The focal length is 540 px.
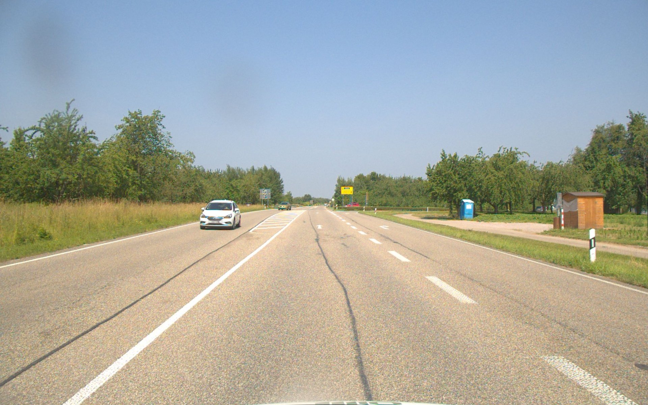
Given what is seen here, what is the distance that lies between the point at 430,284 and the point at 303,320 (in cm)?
384

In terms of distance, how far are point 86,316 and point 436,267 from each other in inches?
314

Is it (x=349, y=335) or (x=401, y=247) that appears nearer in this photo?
(x=349, y=335)

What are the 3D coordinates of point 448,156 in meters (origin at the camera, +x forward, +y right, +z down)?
(66.85, 14.56, -4.97)

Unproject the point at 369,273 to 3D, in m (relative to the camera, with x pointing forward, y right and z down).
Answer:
(11.65, 0.86, 1.51)

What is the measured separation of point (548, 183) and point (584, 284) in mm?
67008

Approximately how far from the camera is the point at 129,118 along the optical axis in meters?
58.1

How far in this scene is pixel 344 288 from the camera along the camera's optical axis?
954cm

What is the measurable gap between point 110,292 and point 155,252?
7132 millimetres

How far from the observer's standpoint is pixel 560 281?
10856mm

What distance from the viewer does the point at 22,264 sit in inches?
502

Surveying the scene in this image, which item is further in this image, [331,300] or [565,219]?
[565,219]

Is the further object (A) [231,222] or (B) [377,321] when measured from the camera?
(A) [231,222]

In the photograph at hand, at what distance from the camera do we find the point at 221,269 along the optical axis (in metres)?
12.1

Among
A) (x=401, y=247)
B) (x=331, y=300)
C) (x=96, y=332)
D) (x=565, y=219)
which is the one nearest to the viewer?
(x=96, y=332)

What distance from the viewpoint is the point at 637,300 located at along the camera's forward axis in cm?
873

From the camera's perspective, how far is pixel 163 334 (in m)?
6.18

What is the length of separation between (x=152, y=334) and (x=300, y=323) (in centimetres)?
174

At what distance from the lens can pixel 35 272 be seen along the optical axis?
446 inches

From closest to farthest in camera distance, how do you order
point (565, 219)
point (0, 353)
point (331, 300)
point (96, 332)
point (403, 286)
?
point (0, 353), point (96, 332), point (331, 300), point (403, 286), point (565, 219)

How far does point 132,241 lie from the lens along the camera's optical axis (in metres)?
20.1

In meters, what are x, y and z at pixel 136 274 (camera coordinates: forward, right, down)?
(11.26, -3.99, 1.47)

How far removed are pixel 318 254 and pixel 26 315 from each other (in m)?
9.43
